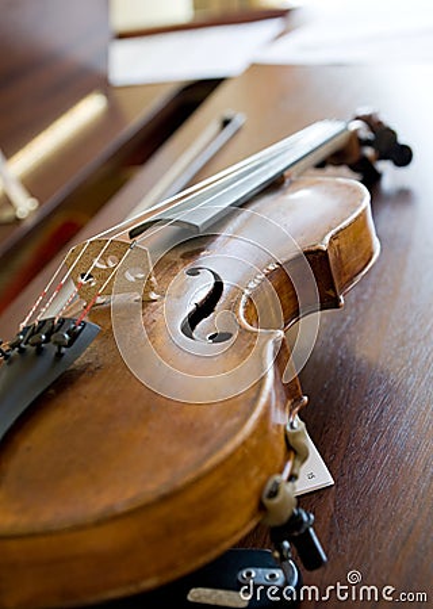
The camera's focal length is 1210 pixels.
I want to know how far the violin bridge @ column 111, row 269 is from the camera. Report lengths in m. 0.605 m
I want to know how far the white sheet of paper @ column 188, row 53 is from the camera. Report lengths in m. 1.161 m
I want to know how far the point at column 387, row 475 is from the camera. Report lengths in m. 0.587 m
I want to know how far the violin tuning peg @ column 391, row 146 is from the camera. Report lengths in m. 0.827 m
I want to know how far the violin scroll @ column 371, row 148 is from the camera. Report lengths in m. 0.831 m
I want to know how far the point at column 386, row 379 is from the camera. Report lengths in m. 0.645 m
